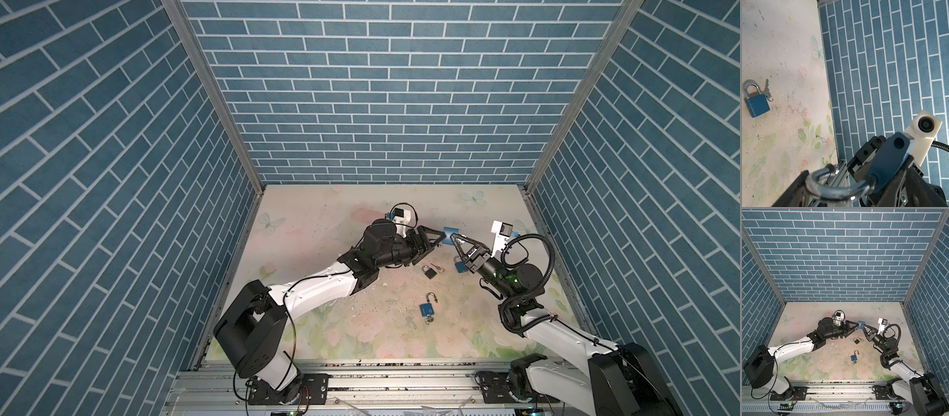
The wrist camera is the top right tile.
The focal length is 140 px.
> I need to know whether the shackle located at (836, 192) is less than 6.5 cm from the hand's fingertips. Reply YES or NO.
YES.
